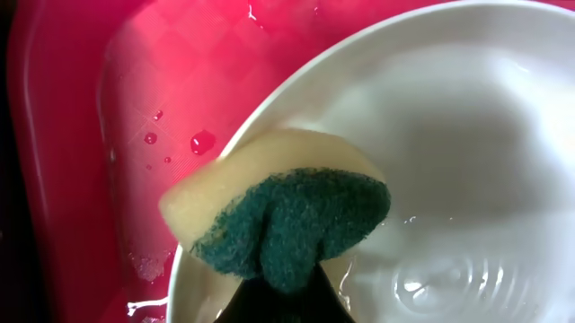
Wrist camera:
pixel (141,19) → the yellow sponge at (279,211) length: 0.069 metres
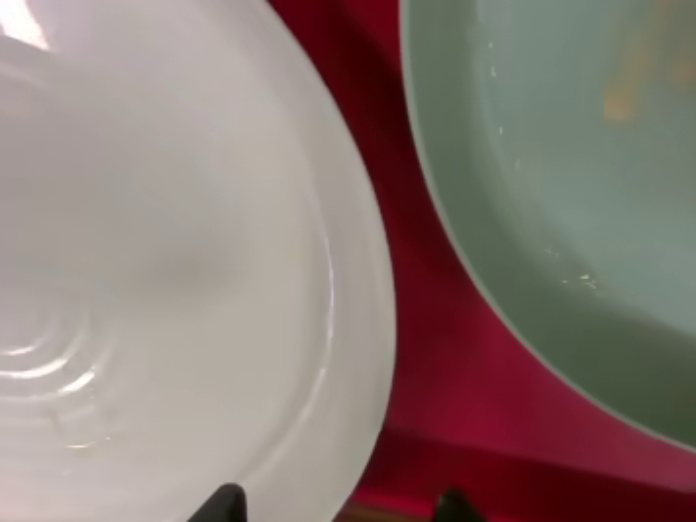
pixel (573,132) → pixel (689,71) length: 0.022 metres
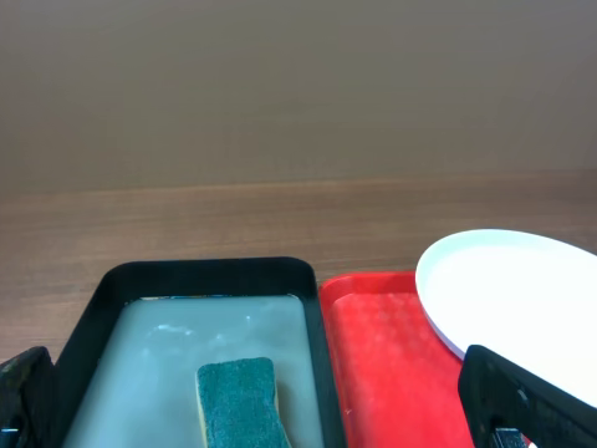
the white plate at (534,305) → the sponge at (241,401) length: 0.274 metres
